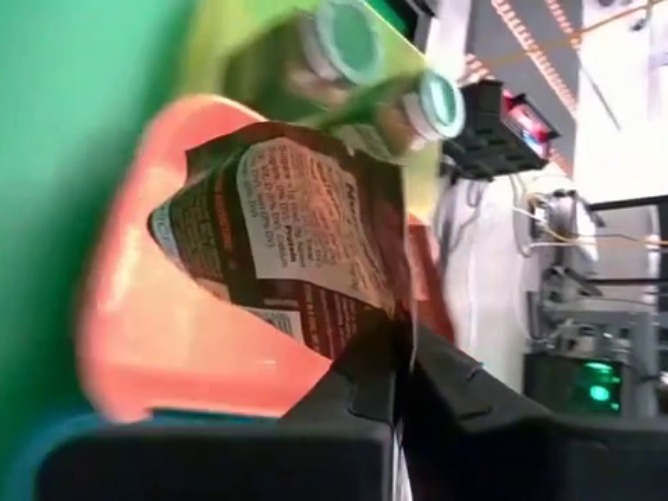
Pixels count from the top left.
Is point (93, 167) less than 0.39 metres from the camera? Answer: Yep.
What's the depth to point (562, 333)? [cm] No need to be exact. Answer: 272 centimetres.
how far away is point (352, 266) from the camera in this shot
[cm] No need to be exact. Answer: 10 centimetres.
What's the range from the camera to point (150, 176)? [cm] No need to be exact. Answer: 19 centimetres.
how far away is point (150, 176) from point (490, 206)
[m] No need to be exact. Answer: 2.34 metres.
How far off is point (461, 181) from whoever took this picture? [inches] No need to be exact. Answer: 84 inches.
